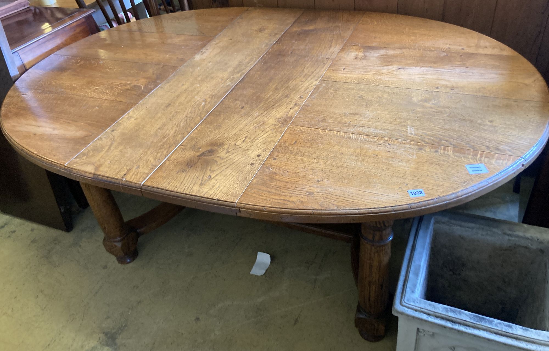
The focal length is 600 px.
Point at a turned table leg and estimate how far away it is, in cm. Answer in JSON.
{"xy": [373, 278], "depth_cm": 236.5}
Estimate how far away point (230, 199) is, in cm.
195.8
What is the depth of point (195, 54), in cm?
271.7
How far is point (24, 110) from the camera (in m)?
2.46
